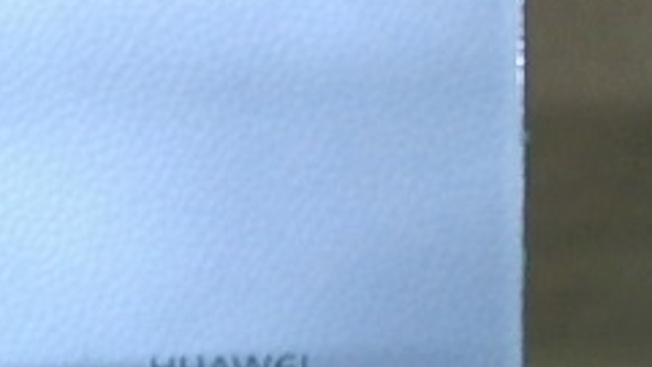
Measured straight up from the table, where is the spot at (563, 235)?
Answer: 0.000 meters
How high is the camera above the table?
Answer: 0.167 meters
